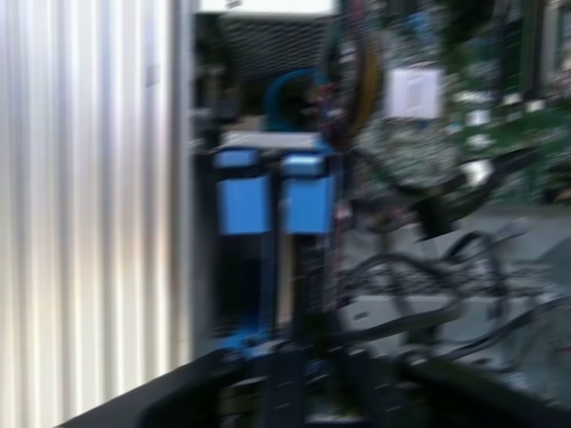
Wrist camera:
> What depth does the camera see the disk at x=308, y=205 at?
Around 169 mm
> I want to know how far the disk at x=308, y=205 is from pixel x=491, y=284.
Around 189 mm
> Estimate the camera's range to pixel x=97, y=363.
Around 334 mm
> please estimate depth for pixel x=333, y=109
Around 261 mm
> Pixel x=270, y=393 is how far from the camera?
Around 84 mm
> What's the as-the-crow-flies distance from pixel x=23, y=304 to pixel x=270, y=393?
Around 348 mm
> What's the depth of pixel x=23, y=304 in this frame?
Around 329 mm
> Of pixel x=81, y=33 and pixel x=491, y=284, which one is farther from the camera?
Pixel x=81, y=33
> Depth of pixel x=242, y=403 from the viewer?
Around 100 mm
